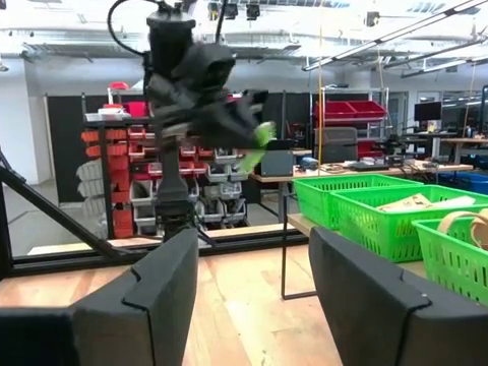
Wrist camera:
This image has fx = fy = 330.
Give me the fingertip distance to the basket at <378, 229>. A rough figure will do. 27 cm
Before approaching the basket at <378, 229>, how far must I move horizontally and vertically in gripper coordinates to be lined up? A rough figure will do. right by 15 cm and down by 10 cm
